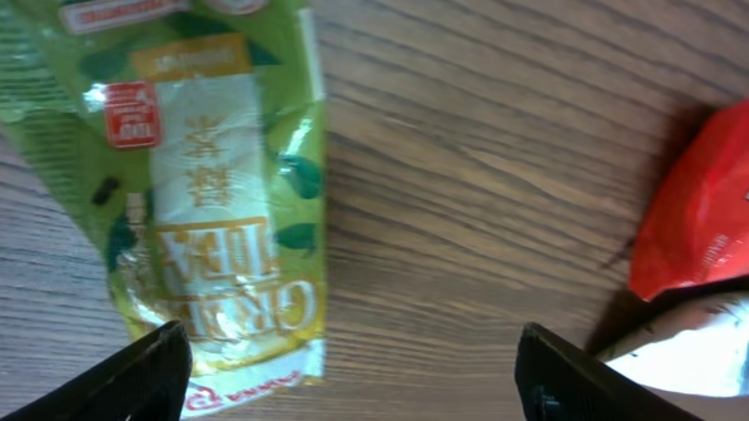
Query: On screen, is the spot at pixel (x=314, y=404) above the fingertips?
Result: No
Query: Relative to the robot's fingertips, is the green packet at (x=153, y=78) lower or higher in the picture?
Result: Higher
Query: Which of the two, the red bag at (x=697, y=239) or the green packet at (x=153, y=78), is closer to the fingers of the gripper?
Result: The green packet
